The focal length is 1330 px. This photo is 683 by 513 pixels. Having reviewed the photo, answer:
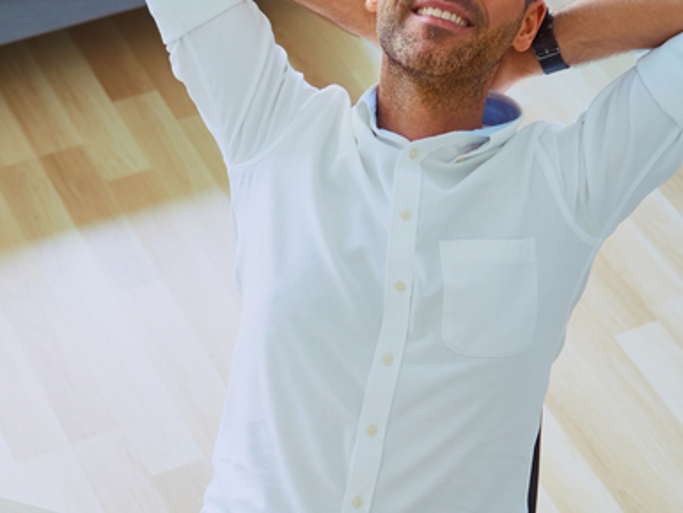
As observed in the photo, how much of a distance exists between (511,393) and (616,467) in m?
0.90

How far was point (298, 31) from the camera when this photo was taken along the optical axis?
123 inches

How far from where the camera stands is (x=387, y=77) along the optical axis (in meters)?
1.62

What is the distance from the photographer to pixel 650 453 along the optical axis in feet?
7.81

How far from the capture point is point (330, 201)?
156 cm

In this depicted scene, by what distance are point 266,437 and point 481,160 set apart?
16.1 inches

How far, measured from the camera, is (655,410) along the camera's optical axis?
8.02 feet

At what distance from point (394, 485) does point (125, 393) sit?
97 cm

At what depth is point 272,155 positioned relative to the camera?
5.22ft

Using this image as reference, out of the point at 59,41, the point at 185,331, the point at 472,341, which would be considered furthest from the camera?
the point at 59,41

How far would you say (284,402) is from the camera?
1532mm

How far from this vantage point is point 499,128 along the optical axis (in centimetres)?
160

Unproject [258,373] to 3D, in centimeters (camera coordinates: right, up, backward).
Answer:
(-10, -14, -155)

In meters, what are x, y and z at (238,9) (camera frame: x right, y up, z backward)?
(-0.12, 0.29, -1.60)

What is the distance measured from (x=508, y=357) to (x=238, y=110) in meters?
0.43

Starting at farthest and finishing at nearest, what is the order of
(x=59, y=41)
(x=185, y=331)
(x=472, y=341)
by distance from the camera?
(x=59, y=41), (x=185, y=331), (x=472, y=341)

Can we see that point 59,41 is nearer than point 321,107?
No

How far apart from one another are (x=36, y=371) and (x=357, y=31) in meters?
1.00

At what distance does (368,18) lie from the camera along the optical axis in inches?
67.0

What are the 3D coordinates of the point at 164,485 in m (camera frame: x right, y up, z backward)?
(-0.30, -0.39, -2.24)

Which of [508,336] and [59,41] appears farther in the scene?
[59,41]

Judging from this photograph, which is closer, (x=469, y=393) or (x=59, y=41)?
(x=469, y=393)

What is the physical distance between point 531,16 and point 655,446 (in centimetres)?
103
